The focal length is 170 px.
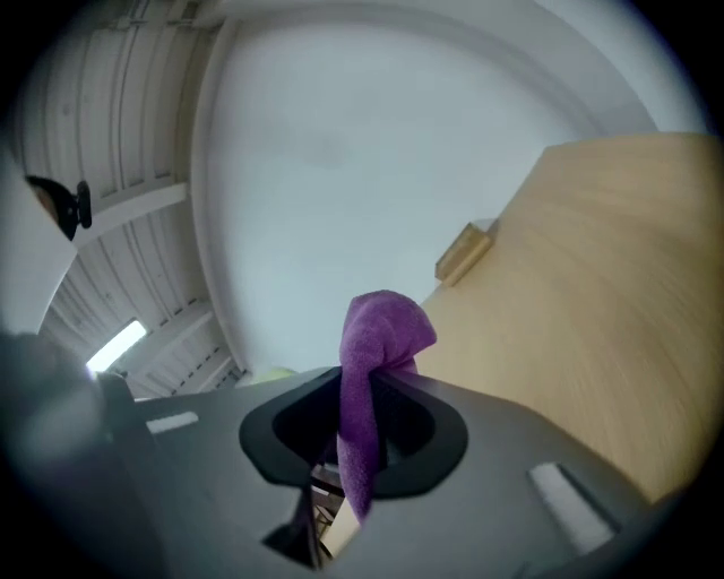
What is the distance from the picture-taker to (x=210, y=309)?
1840mm

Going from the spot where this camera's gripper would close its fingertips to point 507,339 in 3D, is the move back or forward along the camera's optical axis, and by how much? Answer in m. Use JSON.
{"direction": "forward", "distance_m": 0.146}

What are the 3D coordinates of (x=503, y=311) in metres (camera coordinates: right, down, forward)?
(0.300, 0.057, 0.297)

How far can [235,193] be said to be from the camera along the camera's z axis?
2.825 feet

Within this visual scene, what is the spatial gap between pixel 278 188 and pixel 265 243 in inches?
14.68

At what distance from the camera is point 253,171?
0.741 metres

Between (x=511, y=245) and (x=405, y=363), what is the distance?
477 millimetres

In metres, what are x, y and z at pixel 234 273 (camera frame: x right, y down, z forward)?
(-1.093, -0.099, 1.298)

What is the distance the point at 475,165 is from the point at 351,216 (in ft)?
1.669

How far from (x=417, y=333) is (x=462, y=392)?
48 mm

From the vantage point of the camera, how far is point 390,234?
0.683m

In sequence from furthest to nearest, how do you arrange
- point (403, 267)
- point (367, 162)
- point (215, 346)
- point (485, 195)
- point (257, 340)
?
point (215, 346) → point (257, 340) → point (403, 267) → point (367, 162) → point (485, 195)

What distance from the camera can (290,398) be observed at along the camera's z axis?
61 mm

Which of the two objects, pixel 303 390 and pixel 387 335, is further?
pixel 387 335

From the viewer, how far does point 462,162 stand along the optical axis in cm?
45.1

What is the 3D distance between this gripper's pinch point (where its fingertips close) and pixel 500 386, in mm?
280

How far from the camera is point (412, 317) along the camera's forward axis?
10.8cm

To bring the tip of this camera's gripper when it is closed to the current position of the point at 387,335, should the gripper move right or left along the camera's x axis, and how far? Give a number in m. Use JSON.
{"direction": "right", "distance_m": 0.023}

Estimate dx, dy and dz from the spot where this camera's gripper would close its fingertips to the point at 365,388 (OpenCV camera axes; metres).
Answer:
(0.010, 0.008, -0.015)

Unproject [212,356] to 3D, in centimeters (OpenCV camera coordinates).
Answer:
(-262.9, 128.3, 234.6)

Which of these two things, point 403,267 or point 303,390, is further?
point 403,267

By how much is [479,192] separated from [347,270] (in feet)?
2.140

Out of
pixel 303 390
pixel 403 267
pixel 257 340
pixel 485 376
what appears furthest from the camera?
pixel 257 340

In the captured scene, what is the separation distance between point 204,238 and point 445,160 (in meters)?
1.775

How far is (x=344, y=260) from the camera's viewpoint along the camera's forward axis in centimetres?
83.6

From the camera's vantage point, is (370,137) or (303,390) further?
(370,137)

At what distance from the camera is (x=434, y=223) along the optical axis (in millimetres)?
595
